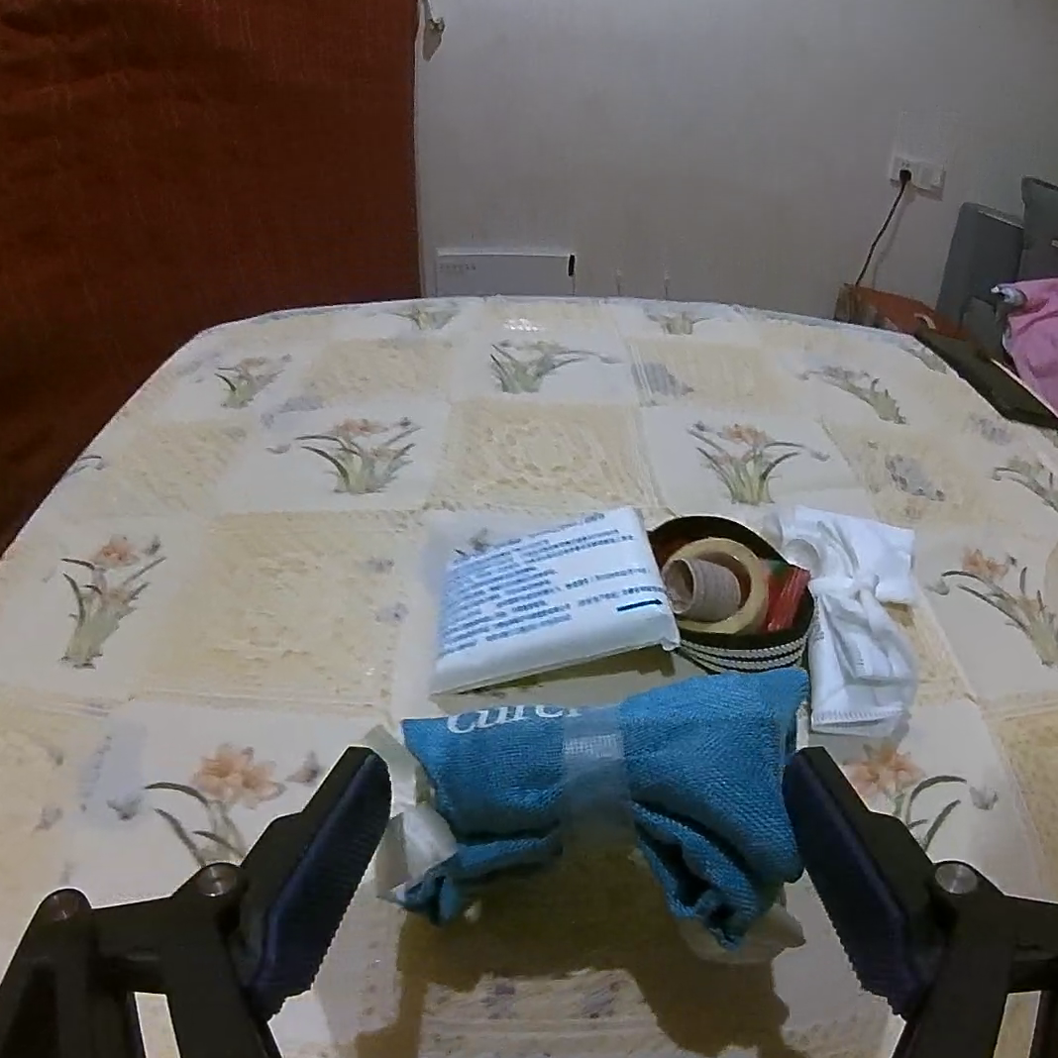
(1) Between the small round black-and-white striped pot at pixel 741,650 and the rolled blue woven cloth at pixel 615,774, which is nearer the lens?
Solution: rolled blue woven cloth
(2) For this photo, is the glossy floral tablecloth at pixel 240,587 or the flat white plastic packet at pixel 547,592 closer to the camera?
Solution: flat white plastic packet
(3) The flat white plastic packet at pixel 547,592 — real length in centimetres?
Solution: 7.6
